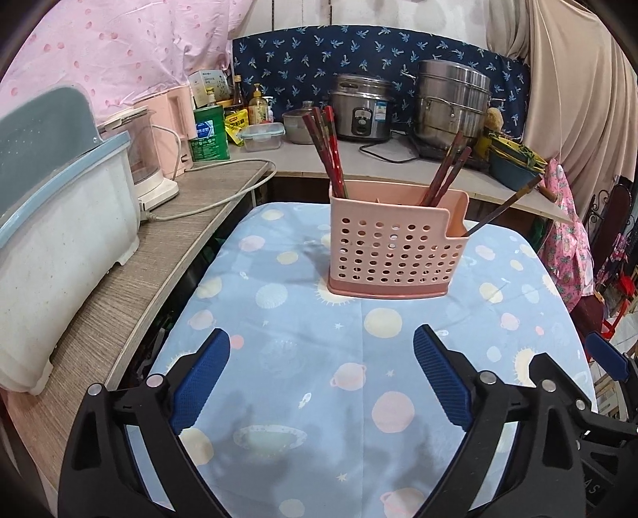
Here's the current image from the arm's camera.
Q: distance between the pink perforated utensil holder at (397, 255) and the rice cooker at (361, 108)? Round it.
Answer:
68 centimetres
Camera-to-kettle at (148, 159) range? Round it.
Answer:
43 centimetres
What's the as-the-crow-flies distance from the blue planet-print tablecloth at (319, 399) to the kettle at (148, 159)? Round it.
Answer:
59 centimetres
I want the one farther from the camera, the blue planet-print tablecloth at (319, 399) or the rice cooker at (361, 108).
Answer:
The rice cooker
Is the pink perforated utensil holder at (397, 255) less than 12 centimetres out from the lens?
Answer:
No
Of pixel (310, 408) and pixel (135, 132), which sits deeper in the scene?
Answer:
Pixel (135, 132)
